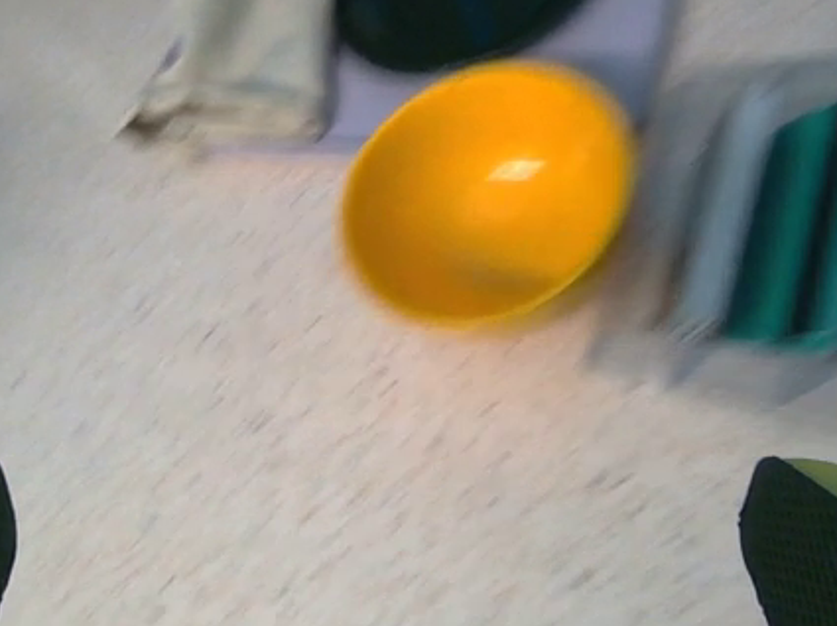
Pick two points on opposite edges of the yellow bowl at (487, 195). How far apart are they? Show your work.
Actual size ≈ 9.5 cm
Opposite edges: (418, 97), (563, 290)
Size in the image = √((563 - 418)² + (290 - 97)²) = 241 px
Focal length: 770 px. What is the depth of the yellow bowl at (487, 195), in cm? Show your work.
Depth = focal length · actual size / size in the image = 770 · 9.5 / 241 = 30.4 cm
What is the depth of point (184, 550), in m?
0.33
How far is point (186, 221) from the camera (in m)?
0.43
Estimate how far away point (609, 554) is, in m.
0.25
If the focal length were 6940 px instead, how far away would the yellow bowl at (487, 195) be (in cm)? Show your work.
Depth = focal length · actual size / size in the image = 6940 · 9.5 / 241 = 273.6 cm
